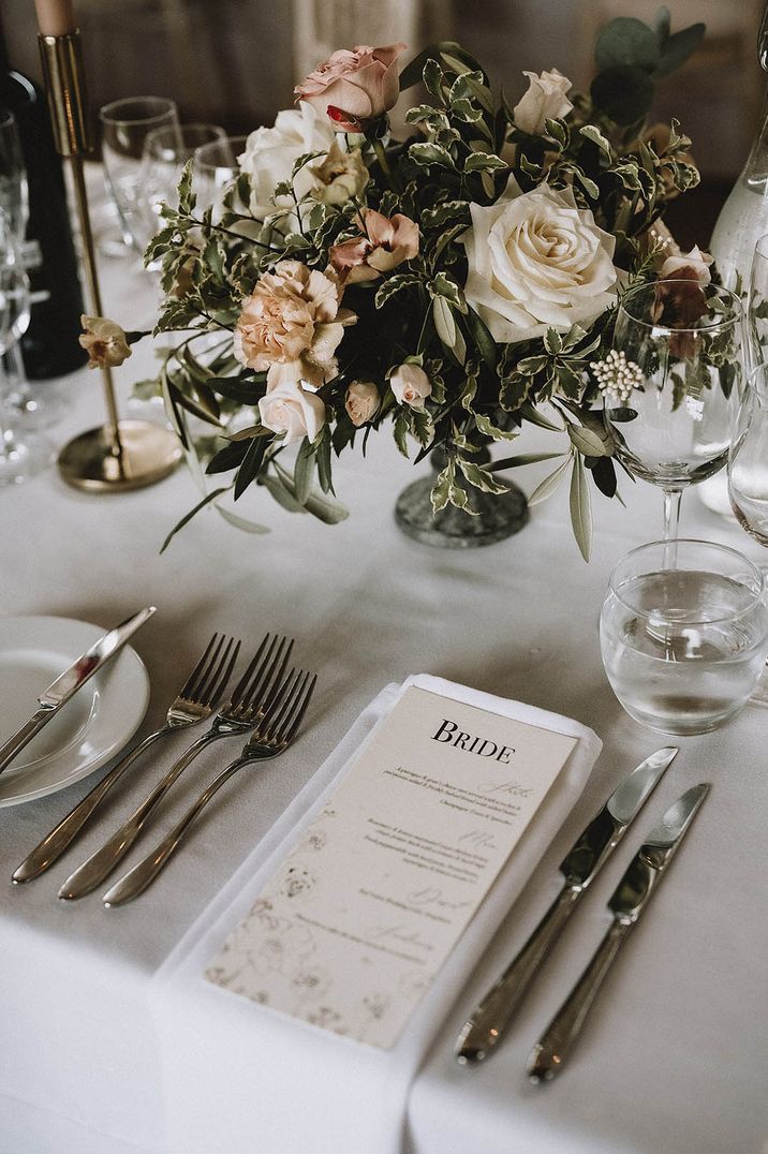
Q1. gripper aperture needed for the wine glass seen at (675, 385) in centimeters?
A1. Approximately 7.0 cm.

Q2. Before I go further, how long is the gold candlestick holder in centimeters?
A2. Approximately 30.2 cm.

Q3. Estimate, in the real 3D scene, the distance from the gold candlestick holder seen at (114, 439) to the footed glass vase seen at (458, 520). Report lengths in centimeters.
A3. Approximately 25.4 cm.

Q4. What's the straight distance from the dinner fork seen at (219, 728) over to the silver knife seen at (560, 907) in centimeters?
A4. Approximately 21.4 cm.

